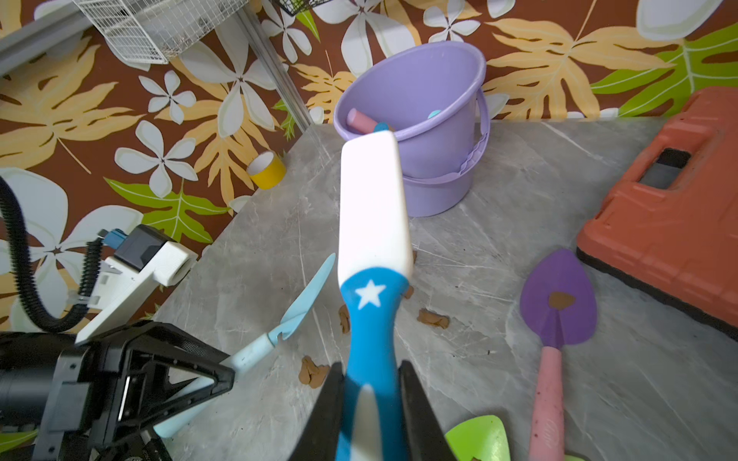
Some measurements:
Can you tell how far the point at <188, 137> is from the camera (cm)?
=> Close to 59.7 cm.
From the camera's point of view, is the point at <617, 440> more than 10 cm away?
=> yes
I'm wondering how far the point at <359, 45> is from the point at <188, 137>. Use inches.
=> approx 17.1 in
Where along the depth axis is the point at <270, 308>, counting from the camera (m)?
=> 0.455 m, roughly.
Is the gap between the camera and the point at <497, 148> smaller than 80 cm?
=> yes
